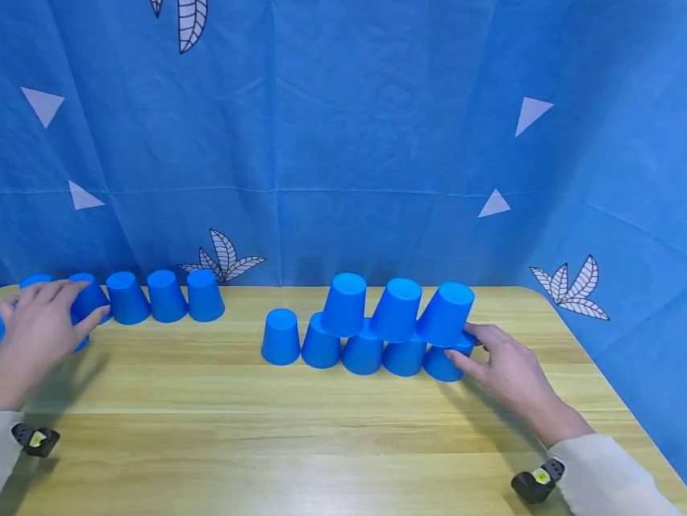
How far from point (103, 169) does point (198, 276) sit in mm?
217

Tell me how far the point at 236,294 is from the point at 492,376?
432mm

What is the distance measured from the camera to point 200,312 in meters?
0.617

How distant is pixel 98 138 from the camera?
1.584ft

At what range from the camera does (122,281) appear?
57.0cm

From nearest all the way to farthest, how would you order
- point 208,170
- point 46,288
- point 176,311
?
point 46,288 → point 208,170 → point 176,311

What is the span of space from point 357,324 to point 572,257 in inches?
15.40

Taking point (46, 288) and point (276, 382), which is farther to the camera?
point (276, 382)

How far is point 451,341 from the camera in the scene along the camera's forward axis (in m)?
0.551

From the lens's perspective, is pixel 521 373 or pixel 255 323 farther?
pixel 255 323

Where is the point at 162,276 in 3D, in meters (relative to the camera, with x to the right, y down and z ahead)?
(-0.282, 0.033, 0.582)

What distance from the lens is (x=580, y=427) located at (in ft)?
1.467

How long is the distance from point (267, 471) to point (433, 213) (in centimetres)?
46.5

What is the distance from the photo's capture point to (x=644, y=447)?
55.7 centimetres

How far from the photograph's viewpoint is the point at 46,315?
0.403 meters

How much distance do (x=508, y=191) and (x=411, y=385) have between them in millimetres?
350

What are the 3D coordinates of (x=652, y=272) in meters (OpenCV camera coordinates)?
(0.408, 0.022, 0.581)

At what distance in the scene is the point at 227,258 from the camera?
0.660 m

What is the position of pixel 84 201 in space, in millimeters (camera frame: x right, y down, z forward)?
(-391, -95, 549)

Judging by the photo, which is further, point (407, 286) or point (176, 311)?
point (176, 311)

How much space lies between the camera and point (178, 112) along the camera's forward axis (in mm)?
477

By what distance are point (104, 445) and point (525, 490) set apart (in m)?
0.490

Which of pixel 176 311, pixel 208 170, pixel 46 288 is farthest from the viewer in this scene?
pixel 176 311
